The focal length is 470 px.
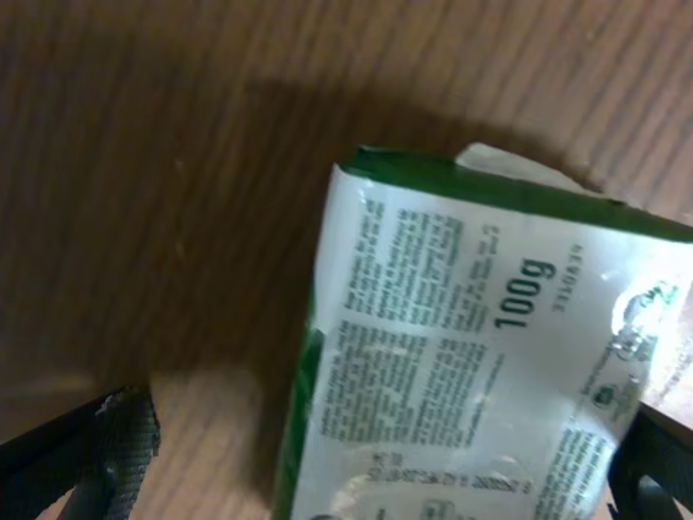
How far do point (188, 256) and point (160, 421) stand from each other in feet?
0.124

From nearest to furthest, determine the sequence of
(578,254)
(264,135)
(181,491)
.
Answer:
(578,254) < (264,135) < (181,491)

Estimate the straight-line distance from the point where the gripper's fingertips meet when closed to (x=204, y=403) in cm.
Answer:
3.5

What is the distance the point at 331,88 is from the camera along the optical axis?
3.27 inches

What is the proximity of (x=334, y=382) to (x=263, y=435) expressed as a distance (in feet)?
0.140

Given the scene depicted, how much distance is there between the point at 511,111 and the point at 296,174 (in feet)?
0.135

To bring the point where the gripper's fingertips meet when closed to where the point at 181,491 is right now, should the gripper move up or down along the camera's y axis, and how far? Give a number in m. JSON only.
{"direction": "down", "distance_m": 0.018}

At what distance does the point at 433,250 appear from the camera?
63mm

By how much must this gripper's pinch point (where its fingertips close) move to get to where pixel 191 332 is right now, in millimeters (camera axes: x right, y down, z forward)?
(-36, -20, 1)

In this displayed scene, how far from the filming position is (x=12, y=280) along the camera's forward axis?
0.092m

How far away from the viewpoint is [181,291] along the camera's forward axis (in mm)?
93

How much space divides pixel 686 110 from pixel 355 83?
0.063 metres

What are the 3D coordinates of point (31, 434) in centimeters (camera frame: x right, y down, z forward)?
(-4.9, 2.7, 7.5)

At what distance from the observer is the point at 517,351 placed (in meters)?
0.067

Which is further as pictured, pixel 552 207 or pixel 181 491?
pixel 181 491

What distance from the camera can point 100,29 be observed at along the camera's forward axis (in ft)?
0.262

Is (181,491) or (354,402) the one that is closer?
(354,402)

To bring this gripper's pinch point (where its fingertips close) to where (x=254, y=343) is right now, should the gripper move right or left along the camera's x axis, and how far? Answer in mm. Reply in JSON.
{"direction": "left", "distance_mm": 23}

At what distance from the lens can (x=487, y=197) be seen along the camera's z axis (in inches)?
2.51

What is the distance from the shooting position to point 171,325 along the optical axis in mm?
96

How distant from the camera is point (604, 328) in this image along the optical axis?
0.067 m

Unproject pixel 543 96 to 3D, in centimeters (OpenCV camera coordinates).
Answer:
(3.6, -3.0, 8.4)

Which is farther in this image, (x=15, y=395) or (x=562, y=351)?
(x=15, y=395)

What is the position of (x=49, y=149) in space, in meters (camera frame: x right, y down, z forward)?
(-0.053, -0.020, 0.085)

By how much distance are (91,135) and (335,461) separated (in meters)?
0.070

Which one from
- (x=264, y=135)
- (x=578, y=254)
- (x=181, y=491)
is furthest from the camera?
(x=181, y=491)

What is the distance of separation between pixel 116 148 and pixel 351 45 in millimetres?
46
